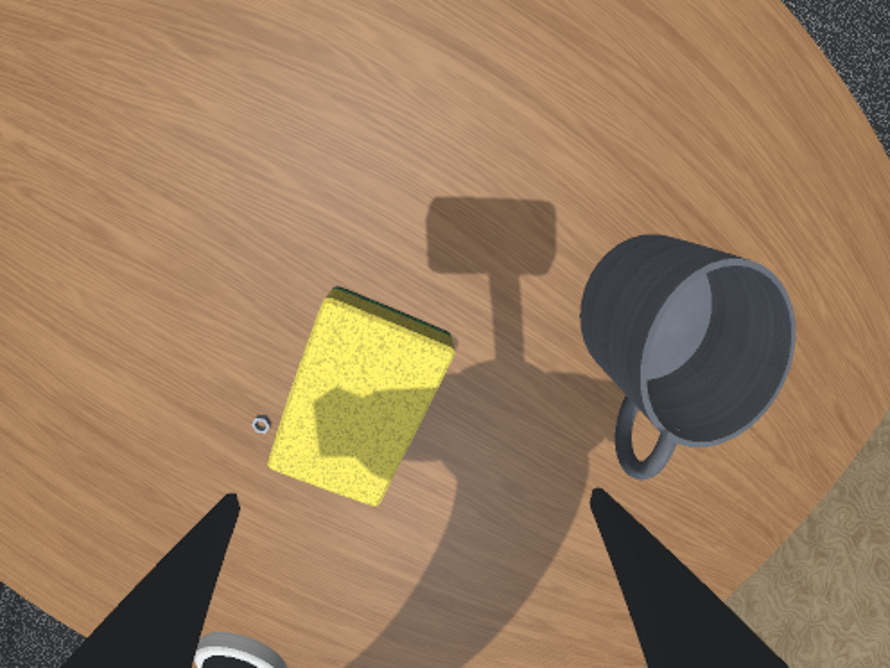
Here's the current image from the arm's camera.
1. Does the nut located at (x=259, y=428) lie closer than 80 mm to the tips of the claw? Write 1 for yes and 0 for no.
0
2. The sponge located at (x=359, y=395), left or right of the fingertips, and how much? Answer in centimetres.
left 2.6 cm
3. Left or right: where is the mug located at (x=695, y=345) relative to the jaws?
right
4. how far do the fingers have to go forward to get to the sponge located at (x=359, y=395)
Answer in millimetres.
104 mm
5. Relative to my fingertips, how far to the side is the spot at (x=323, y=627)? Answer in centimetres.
left 8.1 cm
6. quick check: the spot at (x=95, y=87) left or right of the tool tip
left
